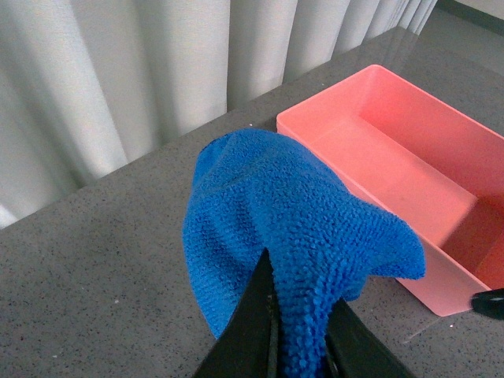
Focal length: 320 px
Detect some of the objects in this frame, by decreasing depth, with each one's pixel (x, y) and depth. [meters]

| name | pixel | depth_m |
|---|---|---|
| pink plastic bin | [397, 147] | 0.548 |
| white curtain | [89, 88] | 0.364 |

